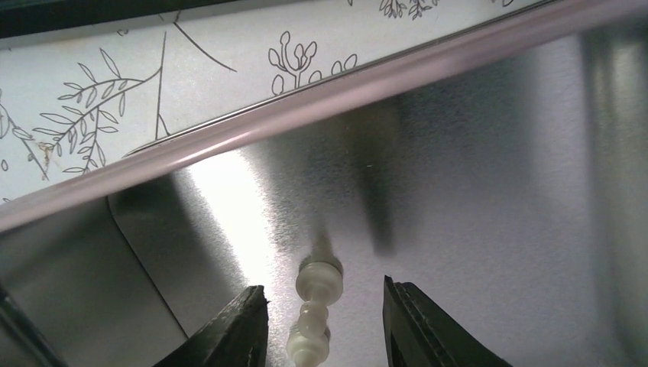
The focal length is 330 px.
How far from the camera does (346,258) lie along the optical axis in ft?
0.371

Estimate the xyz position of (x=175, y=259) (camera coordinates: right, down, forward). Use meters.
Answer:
(-0.054, 0.026, 0.118)

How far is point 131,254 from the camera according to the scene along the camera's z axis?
11.6cm

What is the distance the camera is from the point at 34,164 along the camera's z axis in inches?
4.35

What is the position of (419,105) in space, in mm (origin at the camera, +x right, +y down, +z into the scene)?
(27, -23, 94)

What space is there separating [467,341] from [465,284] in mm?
58

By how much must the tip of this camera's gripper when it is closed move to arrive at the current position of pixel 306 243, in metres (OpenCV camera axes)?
(-0.009, -0.014, 0.016)

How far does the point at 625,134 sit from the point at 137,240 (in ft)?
0.520

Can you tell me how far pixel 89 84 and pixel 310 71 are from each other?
2.69 inches

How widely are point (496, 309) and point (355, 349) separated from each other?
5.4 cm

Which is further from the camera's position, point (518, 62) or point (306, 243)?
point (306, 243)

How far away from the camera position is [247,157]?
10.3cm

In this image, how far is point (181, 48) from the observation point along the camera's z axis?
0.094m

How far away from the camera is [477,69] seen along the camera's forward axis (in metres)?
0.090

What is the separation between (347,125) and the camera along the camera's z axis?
9.7cm

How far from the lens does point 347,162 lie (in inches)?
3.98

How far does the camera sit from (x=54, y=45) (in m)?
0.096

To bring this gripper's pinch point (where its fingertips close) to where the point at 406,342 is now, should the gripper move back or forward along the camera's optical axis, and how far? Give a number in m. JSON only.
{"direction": "back", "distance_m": 0.017}

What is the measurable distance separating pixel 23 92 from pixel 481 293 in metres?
0.164

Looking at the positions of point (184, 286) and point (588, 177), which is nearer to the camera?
point (588, 177)

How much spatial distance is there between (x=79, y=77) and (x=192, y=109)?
35 mm

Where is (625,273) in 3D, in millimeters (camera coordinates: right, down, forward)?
(101, 29, 109)

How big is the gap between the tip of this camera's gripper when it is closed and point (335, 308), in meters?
0.028

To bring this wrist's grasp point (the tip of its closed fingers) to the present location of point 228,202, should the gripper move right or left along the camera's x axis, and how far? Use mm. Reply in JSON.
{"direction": "left", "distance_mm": 34}
